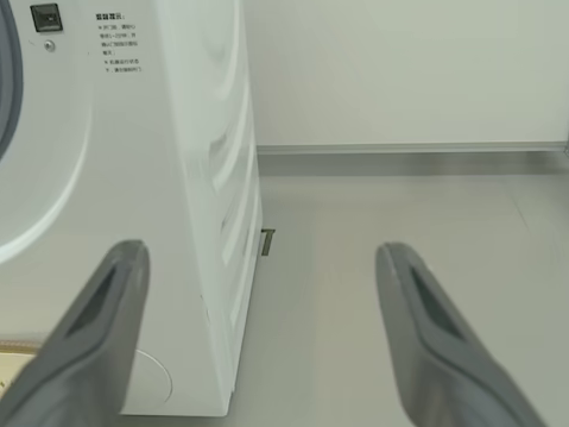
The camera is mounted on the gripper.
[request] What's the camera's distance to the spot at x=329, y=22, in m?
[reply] I'd say 1.060 metres.
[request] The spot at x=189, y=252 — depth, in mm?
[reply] The spot at x=189, y=252 sits about 544 millimetres away.
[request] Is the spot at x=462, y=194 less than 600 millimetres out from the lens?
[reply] no
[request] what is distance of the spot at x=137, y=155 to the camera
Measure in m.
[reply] Maybe 0.501 metres.
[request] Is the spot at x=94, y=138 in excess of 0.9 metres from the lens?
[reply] no
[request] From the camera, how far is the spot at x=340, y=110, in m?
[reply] Somewhere near 1.126 metres.
